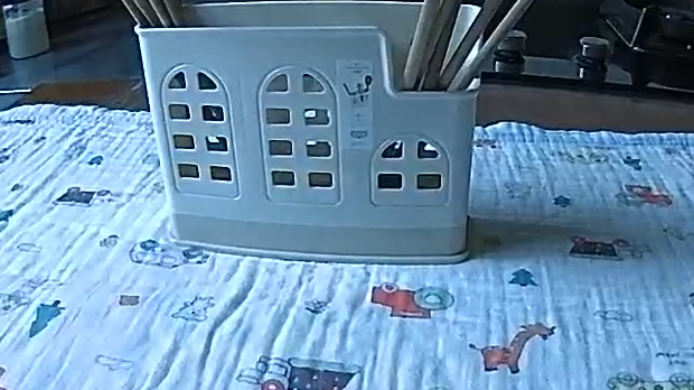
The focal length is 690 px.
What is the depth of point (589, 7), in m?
1.103
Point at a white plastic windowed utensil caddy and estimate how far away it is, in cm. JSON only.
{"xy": [292, 147], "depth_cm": 38.3}
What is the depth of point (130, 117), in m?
0.630
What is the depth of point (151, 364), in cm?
33.5
